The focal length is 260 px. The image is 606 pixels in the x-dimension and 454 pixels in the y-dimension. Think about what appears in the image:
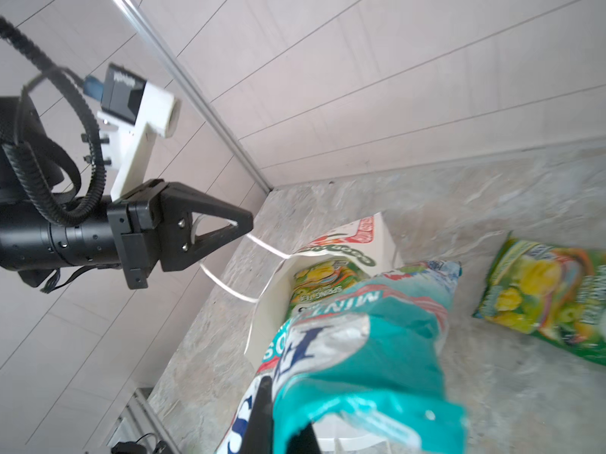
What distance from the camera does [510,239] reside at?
40.1 centimetres

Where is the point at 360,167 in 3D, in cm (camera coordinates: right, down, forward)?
(15.2, -14.9, 73.0)

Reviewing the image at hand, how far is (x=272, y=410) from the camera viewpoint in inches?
2.77

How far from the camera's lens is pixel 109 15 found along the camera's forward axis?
608 millimetres

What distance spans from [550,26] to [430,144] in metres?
0.224

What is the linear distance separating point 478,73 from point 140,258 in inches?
22.57

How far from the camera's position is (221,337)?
606 millimetres

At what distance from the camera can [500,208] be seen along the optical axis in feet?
1.523

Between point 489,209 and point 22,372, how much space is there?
38.56 inches

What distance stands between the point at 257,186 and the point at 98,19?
1.891ft

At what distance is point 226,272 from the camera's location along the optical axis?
2.518 feet

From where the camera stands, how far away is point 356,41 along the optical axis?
510mm

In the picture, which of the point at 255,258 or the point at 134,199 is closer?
the point at 134,199

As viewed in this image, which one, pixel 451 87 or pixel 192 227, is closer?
pixel 192 227

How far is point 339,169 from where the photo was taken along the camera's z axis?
0.770 m

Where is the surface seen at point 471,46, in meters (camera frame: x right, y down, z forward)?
(0.264, -0.268, 0.456)
